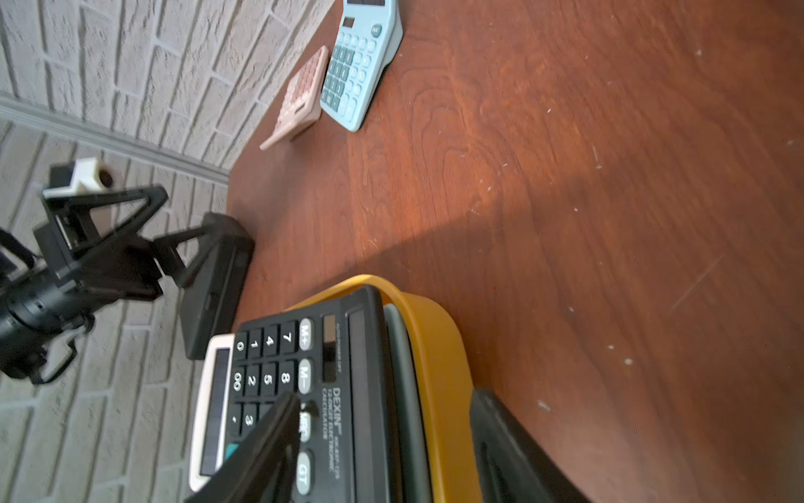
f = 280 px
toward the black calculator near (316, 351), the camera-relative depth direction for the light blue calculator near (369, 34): closer
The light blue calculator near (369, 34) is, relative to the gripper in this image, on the left.
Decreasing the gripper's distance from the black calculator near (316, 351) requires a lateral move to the left.
